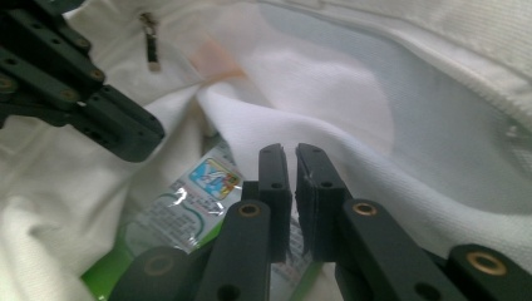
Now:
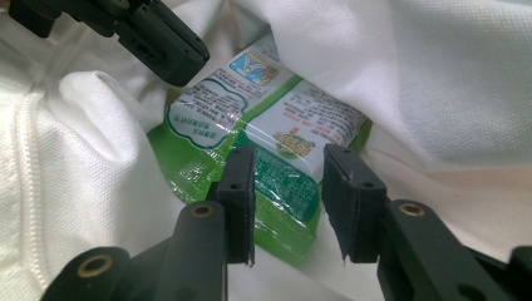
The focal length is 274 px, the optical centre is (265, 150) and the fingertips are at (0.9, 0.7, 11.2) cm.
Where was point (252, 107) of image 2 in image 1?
[209, 230]
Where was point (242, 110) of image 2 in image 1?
[197, 237]
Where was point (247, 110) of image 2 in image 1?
[203, 236]
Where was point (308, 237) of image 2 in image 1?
out of view
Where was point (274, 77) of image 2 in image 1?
[233, 187]
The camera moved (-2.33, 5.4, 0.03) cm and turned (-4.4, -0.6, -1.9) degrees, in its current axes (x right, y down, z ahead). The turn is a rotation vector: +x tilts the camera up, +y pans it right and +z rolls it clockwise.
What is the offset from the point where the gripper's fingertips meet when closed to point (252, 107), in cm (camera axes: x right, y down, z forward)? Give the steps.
Same point in image 1: (209, 230)
Lens distortion: small
Without the rotation = (209, 230) rotated by (4.4, 0.6, 1.9) degrees = (211, 206)
Disparity in y = 206 - 107 = 99 px
Pixels from centre = 206 - 150 = 56 px
Depth = (focal length · move down - pixels from centre · move ahead) / disparity = (274 · 5.4 - 56 · 0.03) / 99 = (1479.6 - 1.68) / 99 = 1477.92 / 99 = 14.9 cm
Right of the camera = (x - centre x) · depth / focal length = (252 - 265) · 14.9 / 274 = -0.7 cm
Down from the camera = (y - centre y) · depth / focal length = (107 - 150) · 14.9 / 274 = -2.3 cm
Offset = (right, down, depth) - fingertips = (-0.7, -2.3, 14.9) - (0.9, 0.7, 11.2) = (-1.6, -3.0, 3.7) cm
Would the fingertips close on that exact spot? no
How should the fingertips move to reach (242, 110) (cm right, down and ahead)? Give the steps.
Same point in image 1: (197, 237)
Lens distortion: small
Without the rotation = (197, 237) rotated by (4.4, 0.6, 1.9) degrees = (199, 212)
Disparity in y = 212 - 110 = 102 px
Pixels from centre = 212 - 150 = 62 px
Depth = (focal length · move down - pixels from centre · move ahead) / disparity = (274 · 5.4 - 62 · 0.03) / 102 = (1479.6 - 1.86) / 102 = 1477.74 / 102 = 14.5 cm
Right of the camera = (x - centre x) · depth / focal length = (242 - 265) · 14.5 / 274 = -1.2 cm
Down from the camera = (y - centre y) · depth / focal length = (110 - 150) · 14.5 / 274 = -2.1 cm
Offset = (right, down, depth) - fingertips = (-1.2, -2.1, 14.5) - (0.9, 0.7, 11.2) = (-2.1, -2.8, 3.3) cm
Would the fingertips close on that exact spot? no
